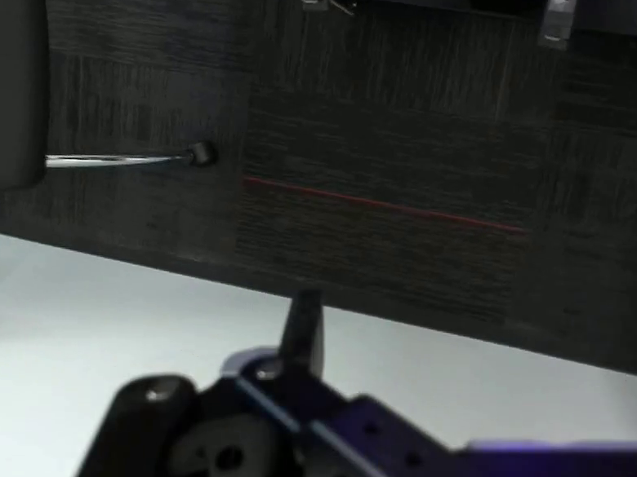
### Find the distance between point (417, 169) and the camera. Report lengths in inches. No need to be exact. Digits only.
47

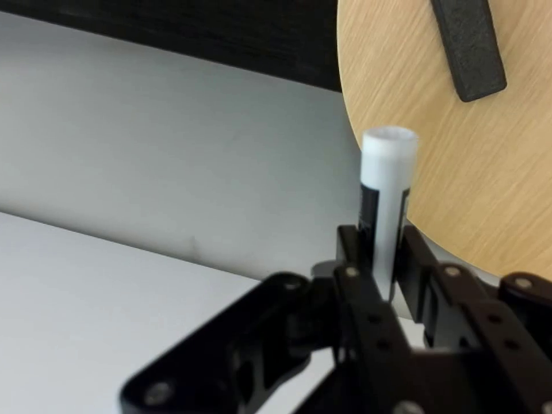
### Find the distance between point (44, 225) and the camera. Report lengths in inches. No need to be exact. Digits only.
24

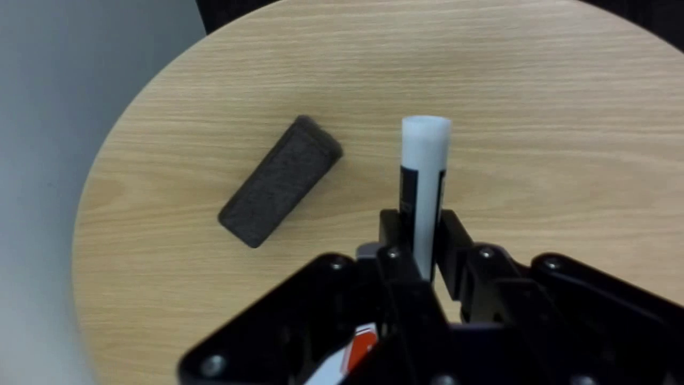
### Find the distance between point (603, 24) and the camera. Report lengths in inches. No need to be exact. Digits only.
11

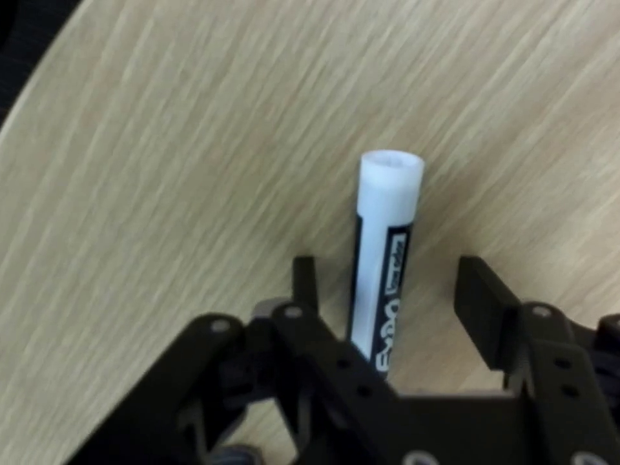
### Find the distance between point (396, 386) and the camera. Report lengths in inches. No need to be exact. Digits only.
8

